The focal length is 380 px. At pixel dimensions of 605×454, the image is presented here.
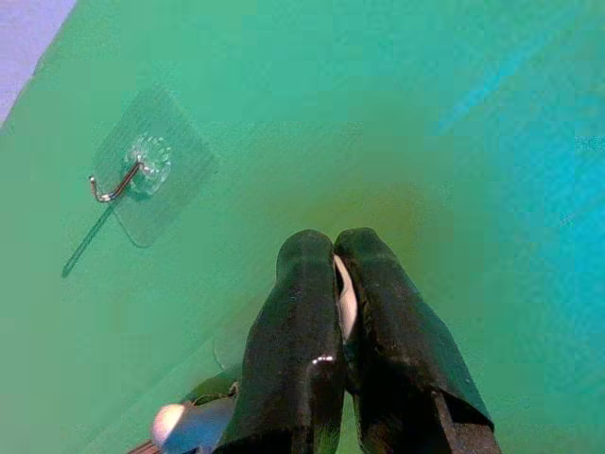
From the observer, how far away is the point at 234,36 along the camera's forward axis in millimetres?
151

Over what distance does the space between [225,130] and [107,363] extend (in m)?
0.137

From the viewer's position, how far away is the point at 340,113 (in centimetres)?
12.9

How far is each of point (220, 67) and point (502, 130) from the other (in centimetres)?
10.9

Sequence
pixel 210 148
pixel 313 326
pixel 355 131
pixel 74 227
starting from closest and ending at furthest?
pixel 313 326 < pixel 355 131 < pixel 210 148 < pixel 74 227

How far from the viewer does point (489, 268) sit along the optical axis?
0.350 feet

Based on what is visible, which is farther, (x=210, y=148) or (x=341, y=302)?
(x=210, y=148)

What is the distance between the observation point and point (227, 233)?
15.9 cm

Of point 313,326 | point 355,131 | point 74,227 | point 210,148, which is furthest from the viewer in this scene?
point 74,227

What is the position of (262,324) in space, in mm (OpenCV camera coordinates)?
(-7, 18, 66)

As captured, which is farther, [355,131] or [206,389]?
[206,389]

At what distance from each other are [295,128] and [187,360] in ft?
0.377

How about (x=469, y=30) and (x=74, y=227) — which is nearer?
(x=469, y=30)

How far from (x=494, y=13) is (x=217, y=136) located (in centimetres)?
10.5

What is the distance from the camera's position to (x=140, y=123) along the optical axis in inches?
7.06

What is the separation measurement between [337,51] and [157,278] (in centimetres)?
12.5

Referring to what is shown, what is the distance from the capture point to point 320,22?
0.431ft

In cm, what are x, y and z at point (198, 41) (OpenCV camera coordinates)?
(-4.4, -7.6, 16.1)

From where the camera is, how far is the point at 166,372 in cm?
18.0

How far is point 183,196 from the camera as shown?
0.555 ft

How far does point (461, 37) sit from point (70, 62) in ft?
0.641

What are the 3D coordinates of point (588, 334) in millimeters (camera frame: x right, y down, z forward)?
(73, 29, 98)

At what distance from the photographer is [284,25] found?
0.139 m
